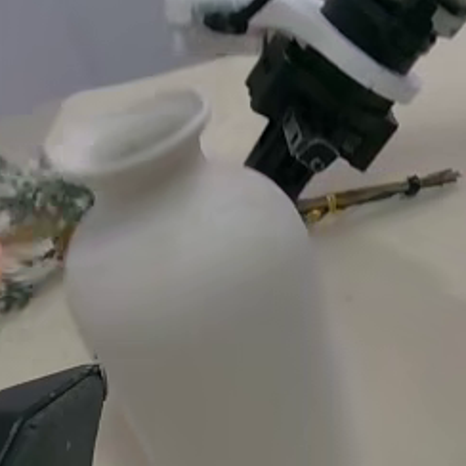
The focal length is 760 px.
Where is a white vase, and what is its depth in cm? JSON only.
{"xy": [193, 291], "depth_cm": 19.9}
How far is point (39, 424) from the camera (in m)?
0.080
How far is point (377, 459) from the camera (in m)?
0.276
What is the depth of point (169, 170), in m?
0.193
